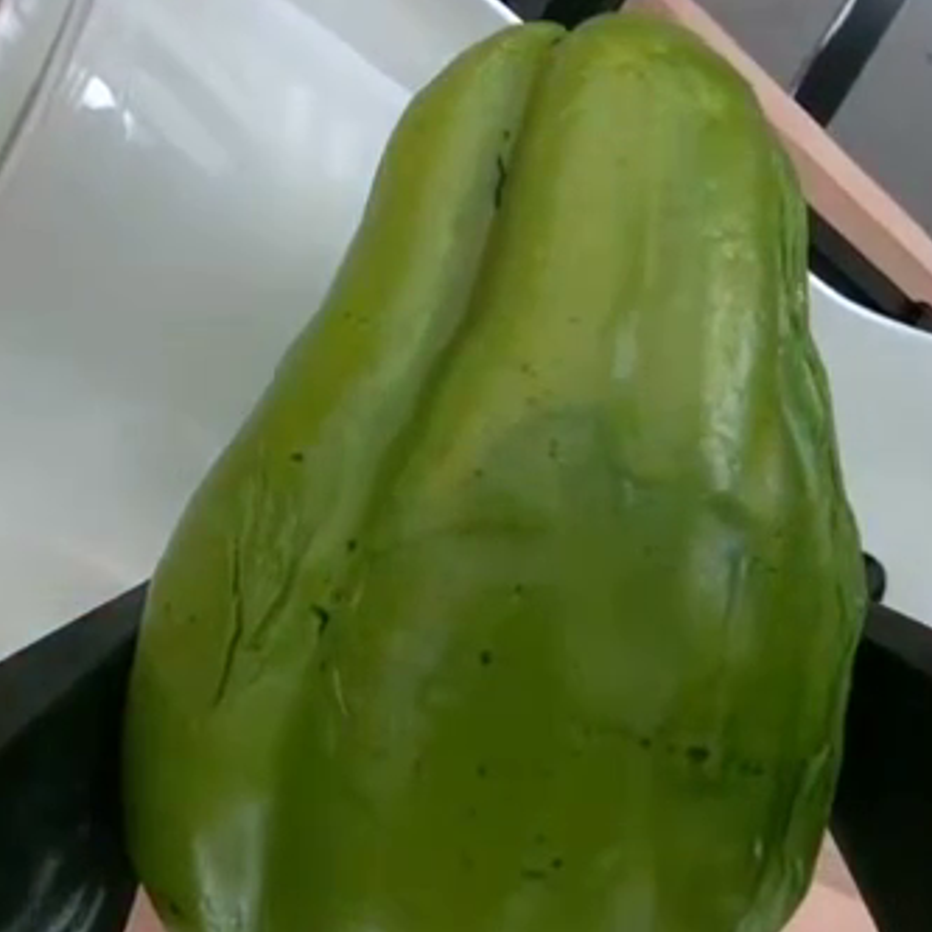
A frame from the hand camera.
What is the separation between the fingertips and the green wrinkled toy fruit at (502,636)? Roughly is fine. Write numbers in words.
four centimetres

